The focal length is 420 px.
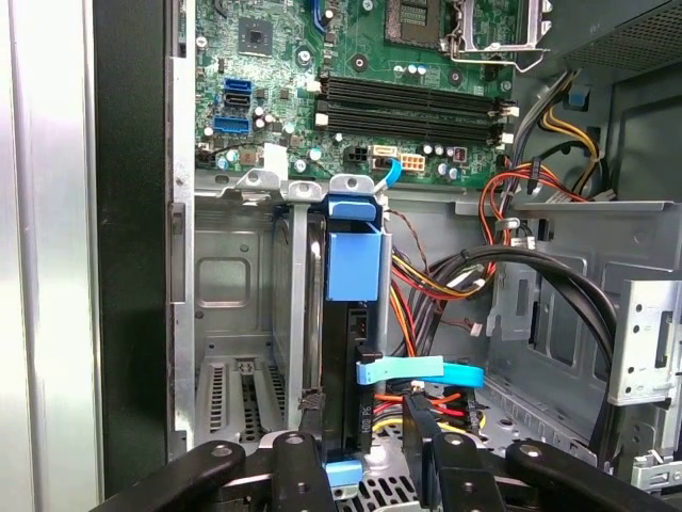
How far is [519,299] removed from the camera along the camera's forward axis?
30.2cm

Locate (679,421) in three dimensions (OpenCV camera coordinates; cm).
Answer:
(17.4, 8.2, 21.4)

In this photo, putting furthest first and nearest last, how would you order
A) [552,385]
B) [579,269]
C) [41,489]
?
[552,385] > [579,269] > [41,489]

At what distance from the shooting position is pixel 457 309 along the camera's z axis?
1.173 ft

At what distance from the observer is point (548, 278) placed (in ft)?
0.860

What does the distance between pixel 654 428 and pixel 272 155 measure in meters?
0.250

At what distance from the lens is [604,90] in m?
0.362

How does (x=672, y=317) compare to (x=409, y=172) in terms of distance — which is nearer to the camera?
(x=672, y=317)

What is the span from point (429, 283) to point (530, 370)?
11.4cm

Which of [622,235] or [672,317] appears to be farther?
[622,235]

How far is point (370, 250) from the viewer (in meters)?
0.164

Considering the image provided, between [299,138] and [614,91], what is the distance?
284 millimetres

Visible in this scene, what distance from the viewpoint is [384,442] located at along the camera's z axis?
231 millimetres

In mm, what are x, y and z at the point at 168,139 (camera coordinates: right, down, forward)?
(-53, -37, 128)

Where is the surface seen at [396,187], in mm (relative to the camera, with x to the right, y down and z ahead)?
(43, -57, 323)

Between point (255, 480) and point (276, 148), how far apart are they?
0.600 feet

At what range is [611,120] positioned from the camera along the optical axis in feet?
1.198

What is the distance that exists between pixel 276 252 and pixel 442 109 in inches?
6.32

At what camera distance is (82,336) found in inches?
4.93

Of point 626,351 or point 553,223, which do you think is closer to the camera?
point 626,351

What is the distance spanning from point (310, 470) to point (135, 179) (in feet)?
0.310

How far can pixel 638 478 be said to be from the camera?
0.660 feet

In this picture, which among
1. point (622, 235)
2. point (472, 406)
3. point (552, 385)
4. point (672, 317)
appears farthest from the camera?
point (552, 385)
